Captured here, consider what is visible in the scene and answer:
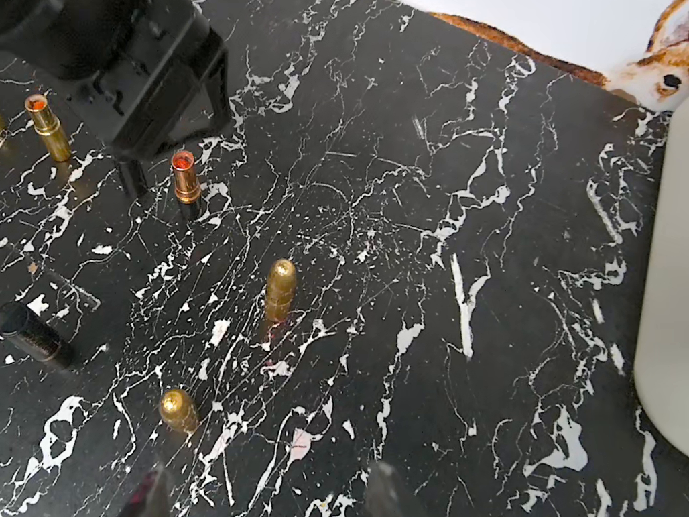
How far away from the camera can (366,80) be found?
460 millimetres

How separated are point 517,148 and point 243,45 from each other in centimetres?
28.9

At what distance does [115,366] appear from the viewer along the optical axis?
0.988 ft

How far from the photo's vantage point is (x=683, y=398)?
329mm

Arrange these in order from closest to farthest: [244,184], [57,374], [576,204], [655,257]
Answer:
1. [57,374]
2. [244,184]
3. [655,257]
4. [576,204]

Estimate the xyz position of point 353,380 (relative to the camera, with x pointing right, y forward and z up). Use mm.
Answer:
(4, 335, -81)

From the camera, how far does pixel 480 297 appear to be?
0.384 m

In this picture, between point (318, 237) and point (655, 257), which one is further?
point (655, 257)

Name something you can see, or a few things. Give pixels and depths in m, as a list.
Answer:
- gold tube [178, 410]: 0.237 m

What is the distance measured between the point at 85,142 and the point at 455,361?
0.351m

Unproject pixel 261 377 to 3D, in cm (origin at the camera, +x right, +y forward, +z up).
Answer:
(-6.2, 32.1, -7.9)

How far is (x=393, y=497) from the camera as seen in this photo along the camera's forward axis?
89mm

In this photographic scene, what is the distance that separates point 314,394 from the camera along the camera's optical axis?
0.324 meters

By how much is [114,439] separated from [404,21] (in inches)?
18.68

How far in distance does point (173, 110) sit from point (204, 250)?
177mm

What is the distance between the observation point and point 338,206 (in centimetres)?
39.2

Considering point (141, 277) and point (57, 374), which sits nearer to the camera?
point (57, 374)

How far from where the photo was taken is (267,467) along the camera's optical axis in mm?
299
